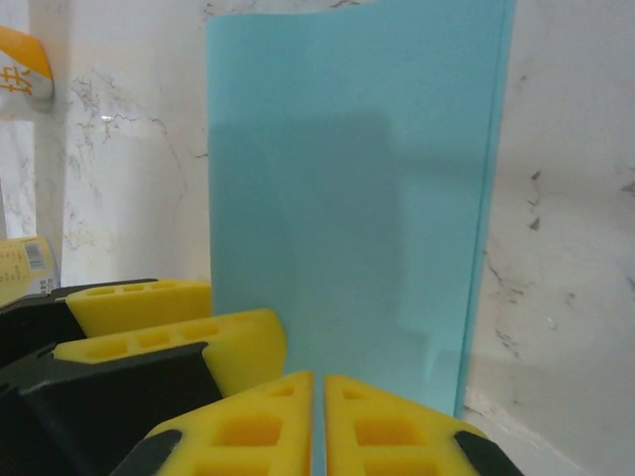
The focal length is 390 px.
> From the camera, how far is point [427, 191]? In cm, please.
9.7
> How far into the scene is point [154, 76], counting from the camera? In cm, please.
18.3
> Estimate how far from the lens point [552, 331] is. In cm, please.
8.2
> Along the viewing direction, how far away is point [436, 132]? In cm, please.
9.4
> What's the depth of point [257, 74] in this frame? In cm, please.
13.2
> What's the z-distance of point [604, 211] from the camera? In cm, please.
7.4
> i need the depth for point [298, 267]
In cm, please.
13.2
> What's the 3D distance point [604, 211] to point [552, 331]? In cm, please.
2.7
